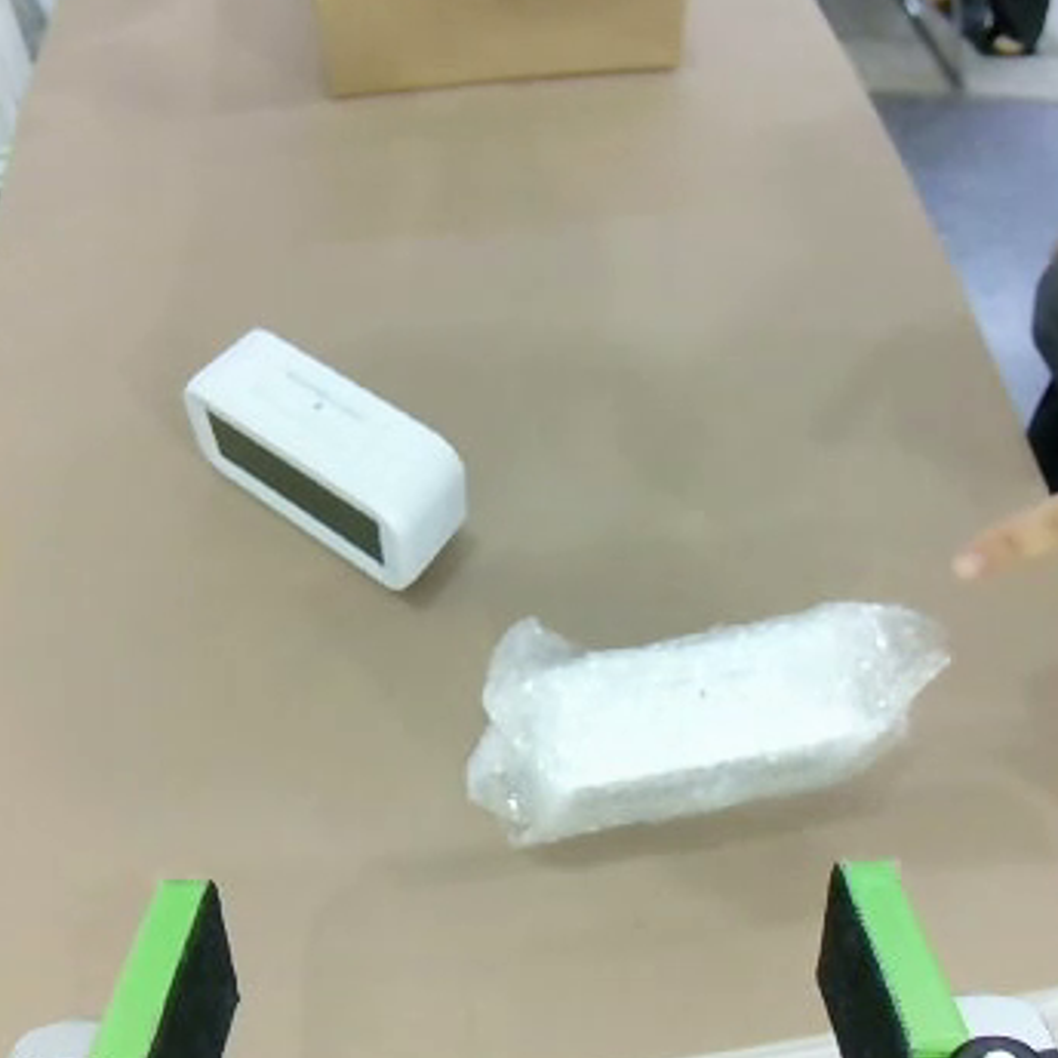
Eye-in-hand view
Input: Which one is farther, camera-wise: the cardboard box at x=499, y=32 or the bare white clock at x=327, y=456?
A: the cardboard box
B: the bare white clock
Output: A
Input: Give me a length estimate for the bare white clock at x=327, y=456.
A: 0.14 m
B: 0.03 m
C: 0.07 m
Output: A
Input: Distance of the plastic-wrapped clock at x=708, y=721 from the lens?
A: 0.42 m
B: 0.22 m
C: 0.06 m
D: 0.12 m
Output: A
